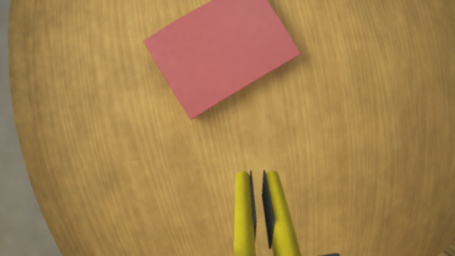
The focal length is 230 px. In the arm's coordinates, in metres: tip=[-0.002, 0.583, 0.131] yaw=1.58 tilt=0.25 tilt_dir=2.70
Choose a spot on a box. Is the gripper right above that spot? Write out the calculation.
Box: at (220, 50)
Where the gripper would land: (232, 137)
Error right in the image ≈ -0.013 m
Error up in the image ≈ 0.093 m
Image right, in the arm's axes = (cos(yaw), sin(yaw)) = (cos(1.58), sin(1.58)) = (-0.009, 1.000)
Image up, in the arm's axes = (-sin(yaw), cos(yaw)) = (-1.000, -0.009)
Move = error right × image right + error up × image up = -0.013 × (-0.009, 1.000) + 0.093 × (-1.000, -0.009) = (-0.093, -0.014) m
Goal = tip + move = (-0.002, 0.583) + (-0.093, -0.014) = (-0.095, 0.569) m
Length of the move = √((-0.093)² + (-0.014)²) = 0.094 m
Lined up (within 0.02 m)? 0.094 ≥ 0.02, so no
